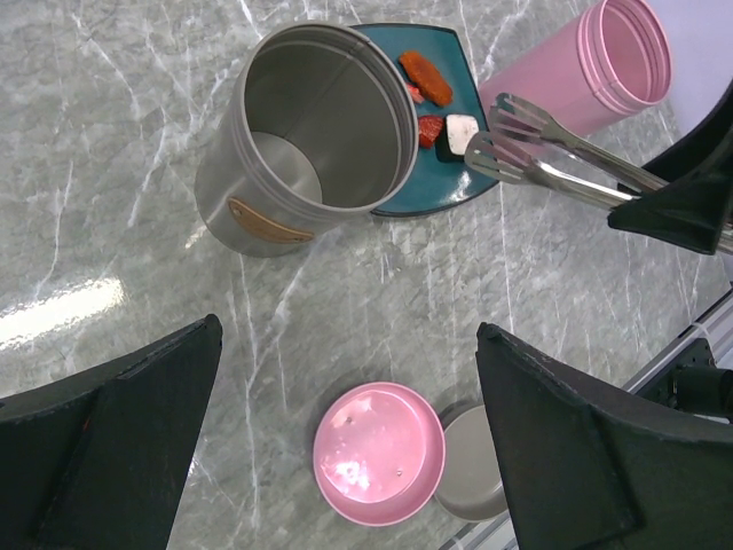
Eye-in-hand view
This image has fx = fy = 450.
Measured along the approach axis, the fingertips are short of the open pink container at (584, 69) by 0.316 m.
The grey lid at (470, 464) appears at a camera distance of 0.434 m.
For the fingers to line up with the open steel lunch box at (304, 131), the hand should shift 0.045 m to the left.
Distance from the fingertips to the pink lid at (378, 453): 0.270 m.
The photo places the open steel lunch box at (304, 131) at a depth of 0.354 m.
